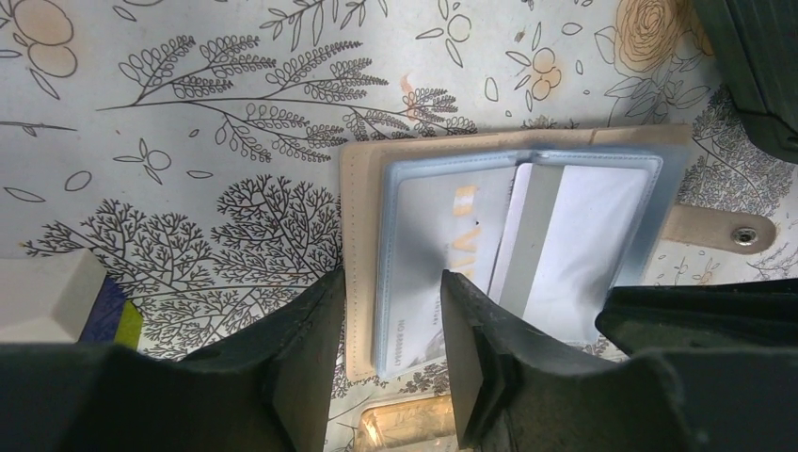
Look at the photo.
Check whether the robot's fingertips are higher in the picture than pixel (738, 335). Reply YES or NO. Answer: YES.
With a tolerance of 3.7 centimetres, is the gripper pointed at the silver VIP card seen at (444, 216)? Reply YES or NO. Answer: YES
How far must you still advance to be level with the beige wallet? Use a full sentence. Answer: Moving straight along its axis, the tool tip reaches the level of the beige wallet after 4.4 centimetres.
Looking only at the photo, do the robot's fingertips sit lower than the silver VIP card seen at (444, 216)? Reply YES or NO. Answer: YES.
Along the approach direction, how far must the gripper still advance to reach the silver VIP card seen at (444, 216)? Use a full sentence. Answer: Along the gripper's pointing direction, the silver VIP card seen at (444, 216) lies ahead of the fingertips by 1.4 centimetres.
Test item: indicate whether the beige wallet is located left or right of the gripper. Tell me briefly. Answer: Measured against the claw, the beige wallet lies right.
